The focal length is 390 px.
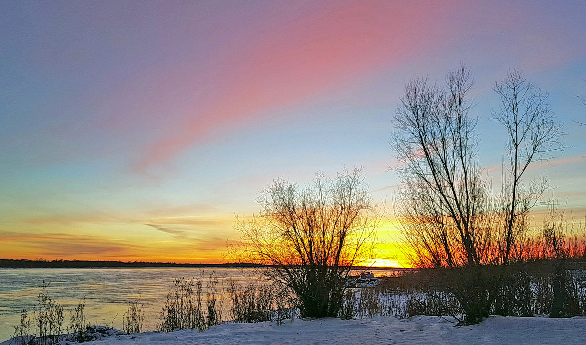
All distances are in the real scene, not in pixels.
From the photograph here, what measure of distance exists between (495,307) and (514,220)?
212cm

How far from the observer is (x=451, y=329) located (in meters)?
8.48

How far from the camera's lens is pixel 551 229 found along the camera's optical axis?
10.9 meters

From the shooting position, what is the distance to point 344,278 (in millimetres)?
12148

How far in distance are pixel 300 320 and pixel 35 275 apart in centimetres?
5755

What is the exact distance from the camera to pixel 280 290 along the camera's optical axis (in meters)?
12.5

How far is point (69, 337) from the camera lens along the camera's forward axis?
436 inches

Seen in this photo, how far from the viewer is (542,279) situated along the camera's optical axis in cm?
1041

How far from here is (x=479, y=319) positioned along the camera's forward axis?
28.1 feet

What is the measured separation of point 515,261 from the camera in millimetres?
9742

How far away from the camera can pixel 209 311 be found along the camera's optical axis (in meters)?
12.7

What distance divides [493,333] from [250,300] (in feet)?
25.2

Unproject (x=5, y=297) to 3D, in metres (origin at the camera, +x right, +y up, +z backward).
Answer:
(-16.80, -7.29, -22.84)

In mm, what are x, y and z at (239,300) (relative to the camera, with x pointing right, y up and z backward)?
(-2069, -4942, -15125)

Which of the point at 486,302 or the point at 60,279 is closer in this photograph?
the point at 486,302

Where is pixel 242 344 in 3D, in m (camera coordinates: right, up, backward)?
(-1.09, -3.70, -8.41)

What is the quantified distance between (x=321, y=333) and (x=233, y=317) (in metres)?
4.92

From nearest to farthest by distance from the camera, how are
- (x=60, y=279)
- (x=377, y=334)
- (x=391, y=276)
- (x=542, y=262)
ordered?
(x=377, y=334) → (x=542, y=262) → (x=391, y=276) → (x=60, y=279)

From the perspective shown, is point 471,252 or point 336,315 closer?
point 471,252

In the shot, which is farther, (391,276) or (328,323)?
(391,276)

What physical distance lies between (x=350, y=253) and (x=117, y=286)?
2781 cm

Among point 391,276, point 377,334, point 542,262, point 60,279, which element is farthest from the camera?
point 60,279

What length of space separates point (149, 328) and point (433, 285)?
9.95 meters
